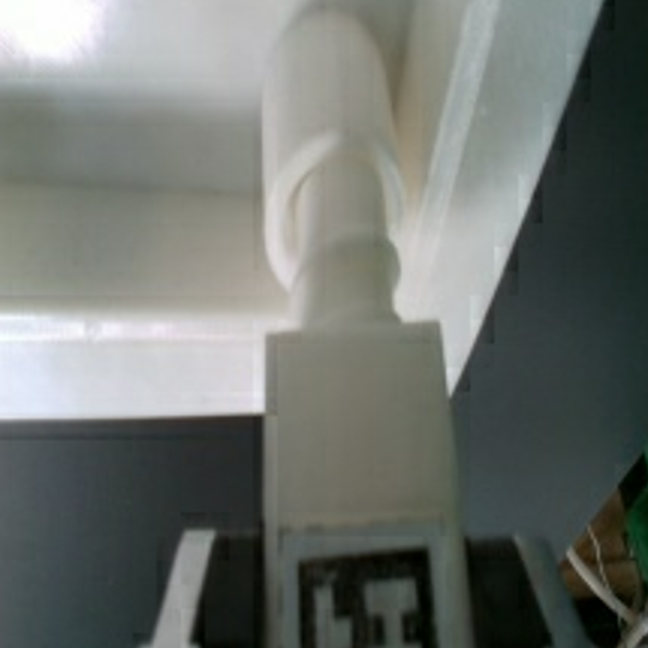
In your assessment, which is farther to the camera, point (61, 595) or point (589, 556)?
point (589, 556)

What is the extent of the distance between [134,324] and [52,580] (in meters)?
0.17

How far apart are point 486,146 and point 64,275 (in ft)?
0.34

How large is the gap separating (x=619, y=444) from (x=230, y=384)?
8.30 inches

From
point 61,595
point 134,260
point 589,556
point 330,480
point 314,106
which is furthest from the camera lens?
point 589,556

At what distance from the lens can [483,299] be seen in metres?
0.13

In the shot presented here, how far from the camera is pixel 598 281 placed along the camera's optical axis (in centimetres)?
18.1

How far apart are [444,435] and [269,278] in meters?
0.07

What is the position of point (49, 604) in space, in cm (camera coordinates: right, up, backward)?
(-14.9, -8.6, -26.2)

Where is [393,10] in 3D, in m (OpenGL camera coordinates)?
(0.017, 0.044, -0.120)

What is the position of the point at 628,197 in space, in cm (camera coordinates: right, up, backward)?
(10.4, 2.4, -16.1)

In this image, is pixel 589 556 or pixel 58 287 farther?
pixel 589 556

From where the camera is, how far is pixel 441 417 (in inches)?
2.95

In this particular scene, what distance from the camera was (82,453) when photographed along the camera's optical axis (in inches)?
7.81

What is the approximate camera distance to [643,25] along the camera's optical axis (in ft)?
0.43

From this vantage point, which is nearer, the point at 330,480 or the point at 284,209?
the point at 330,480

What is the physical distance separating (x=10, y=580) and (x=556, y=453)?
280mm

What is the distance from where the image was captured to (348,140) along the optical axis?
0.331 ft

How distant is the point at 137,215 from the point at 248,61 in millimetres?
40

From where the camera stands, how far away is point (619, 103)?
14.2cm

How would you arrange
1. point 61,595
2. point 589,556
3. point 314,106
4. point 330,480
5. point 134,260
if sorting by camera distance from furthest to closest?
point 589,556, point 61,595, point 134,260, point 314,106, point 330,480

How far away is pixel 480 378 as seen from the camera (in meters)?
0.20

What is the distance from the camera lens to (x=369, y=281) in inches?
3.29
